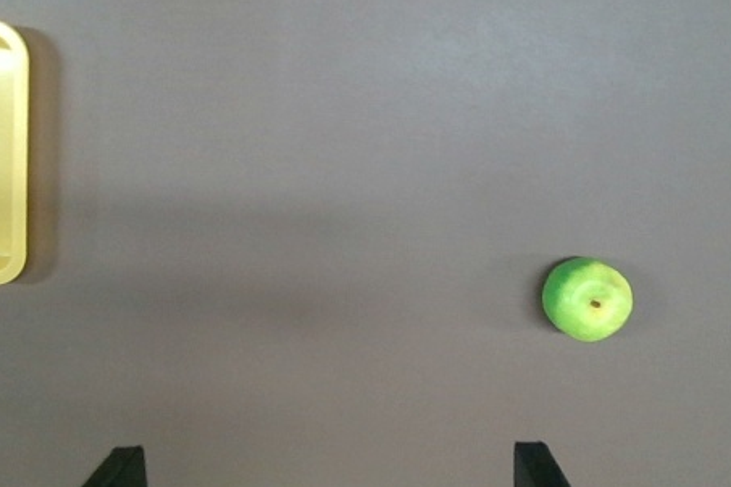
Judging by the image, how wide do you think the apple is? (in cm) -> 8.2
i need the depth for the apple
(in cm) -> 58.4
